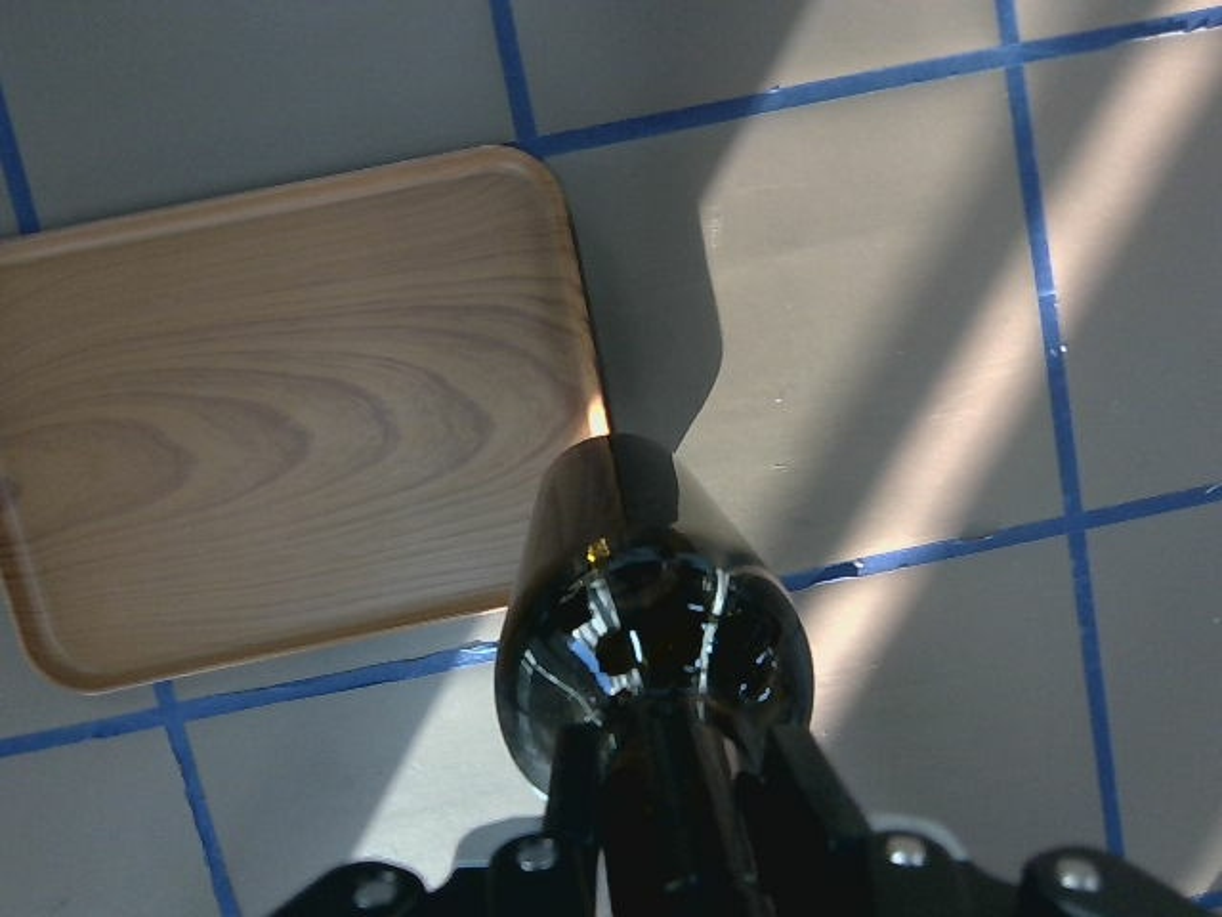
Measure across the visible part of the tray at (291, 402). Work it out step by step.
Real size ≈ 22.4 cm
Edge pixels: (246, 195), (333, 641)
Size in pixels = √((333 - 246)² + (641 - 195)²) = 454 px
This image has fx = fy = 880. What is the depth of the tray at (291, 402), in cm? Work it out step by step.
Distance = focal length × real size / size in pixels = 880 × 22.4 / 454 = 43.4 cm
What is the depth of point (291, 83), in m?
0.42
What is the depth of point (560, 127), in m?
0.43
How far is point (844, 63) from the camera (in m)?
0.43
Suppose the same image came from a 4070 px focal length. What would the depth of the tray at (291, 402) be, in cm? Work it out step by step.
Distance = focal length × real size / size in pixels = 4070 × 22.4 / 454 = 200.8 cm
